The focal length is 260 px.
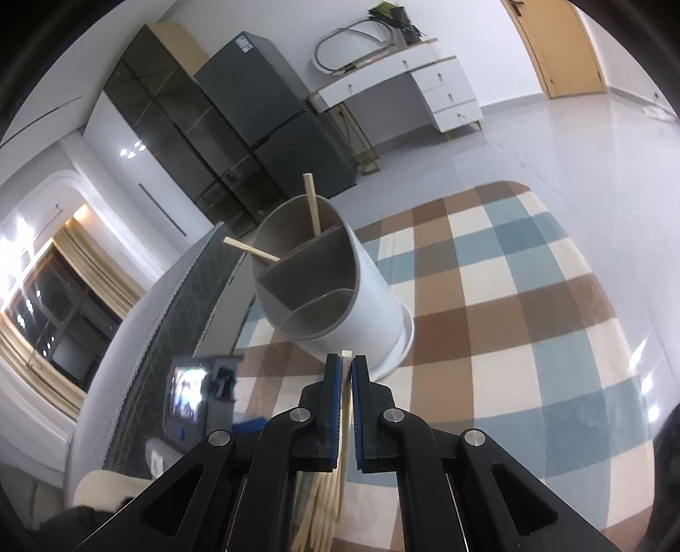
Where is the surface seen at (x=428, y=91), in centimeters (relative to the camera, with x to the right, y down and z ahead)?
(50.6, -127.2, 120.5)

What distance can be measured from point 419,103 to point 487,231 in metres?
1.970

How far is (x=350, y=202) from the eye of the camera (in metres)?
1.549

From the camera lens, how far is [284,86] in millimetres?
1195

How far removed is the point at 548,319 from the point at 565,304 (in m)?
0.028

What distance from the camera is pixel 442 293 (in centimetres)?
30.2

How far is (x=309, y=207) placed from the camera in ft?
0.762

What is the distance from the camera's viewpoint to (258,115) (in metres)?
1.335

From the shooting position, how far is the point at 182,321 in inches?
31.06

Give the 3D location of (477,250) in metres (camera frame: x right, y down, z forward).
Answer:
(0.173, -0.060, 0.314)

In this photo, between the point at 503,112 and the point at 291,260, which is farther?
the point at 503,112

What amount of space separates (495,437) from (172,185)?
259.9 cm

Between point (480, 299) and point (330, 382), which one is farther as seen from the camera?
point (480, 299)

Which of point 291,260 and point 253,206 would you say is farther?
point 253,206

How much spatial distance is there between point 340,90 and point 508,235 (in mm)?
1531

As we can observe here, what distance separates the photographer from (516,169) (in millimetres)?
922

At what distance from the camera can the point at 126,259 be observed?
2437mm
